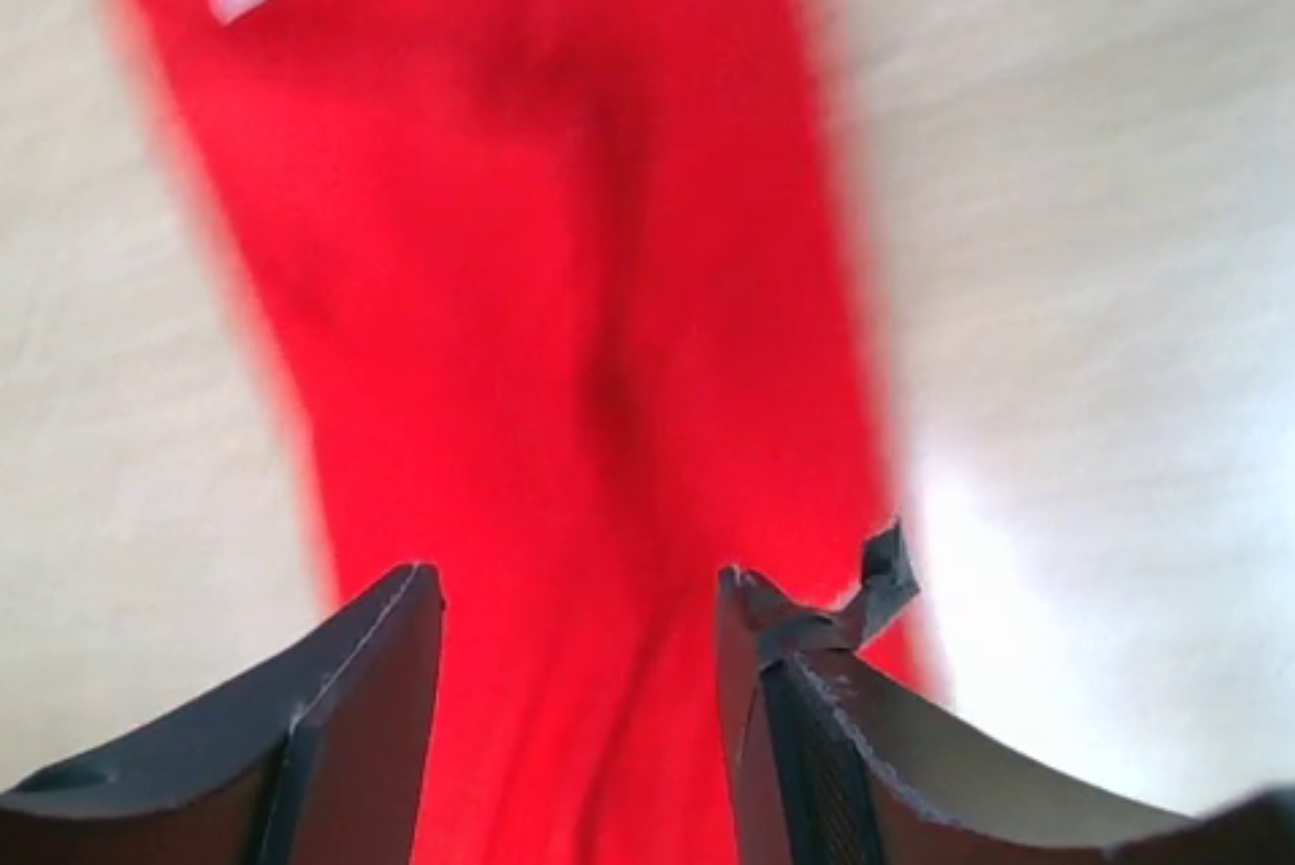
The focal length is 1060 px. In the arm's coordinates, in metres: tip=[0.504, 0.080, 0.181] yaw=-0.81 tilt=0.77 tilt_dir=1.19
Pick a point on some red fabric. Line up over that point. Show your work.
Red fabric: at (507, 150)
Where the gripper would land: (792, 433)
Offset right in the image ≈ -0.087 m
Offset up in the image ≈ 0.077 m
Image right, in the arm's axes = (cos(yaw), sin(yaw)) = (cos(-0.81), sin(-0.81)) = (0.689, -0.724)
Image up, in the arm's axes = (-sin(yaw), cos(yaw)) = (0.724, 0.689)
Move = offset right * image right + offset up * image up = -0.087 * (0.689, -0.724) + 0.077 * (0.724, 0.689) = (-0.004, 0.116) m
Target = tip + move = (0.504, 0.080) + (-0.004, 0.116) = (0.500, 0.196) m
Length of the move = sqrt((-0.004)^2 + 0.116^2) = 0.116 m
Lined up before moving (within 0.02 m)? 0.116 >= 0.02, so no
